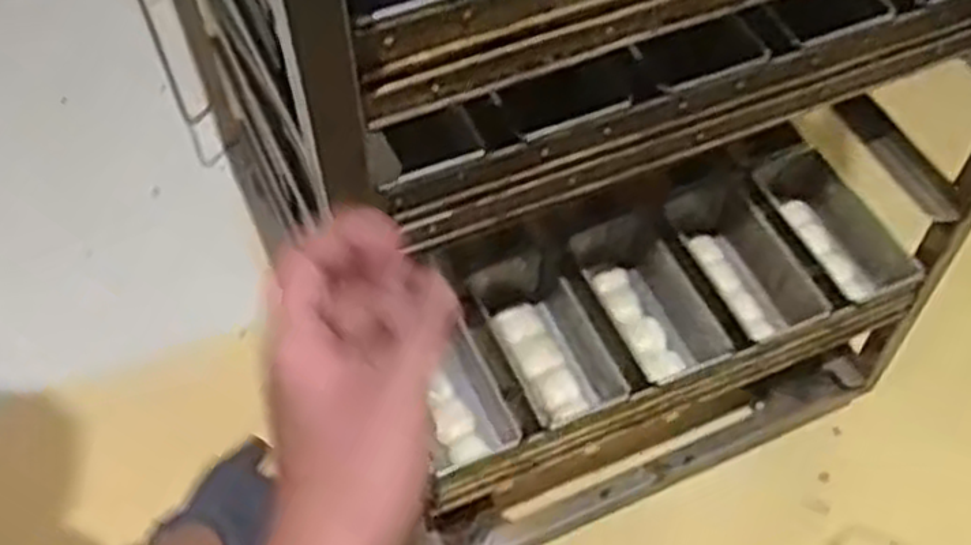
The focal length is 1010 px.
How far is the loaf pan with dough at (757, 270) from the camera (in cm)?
117.9
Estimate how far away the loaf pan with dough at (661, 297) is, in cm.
114.9
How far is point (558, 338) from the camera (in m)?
1.080
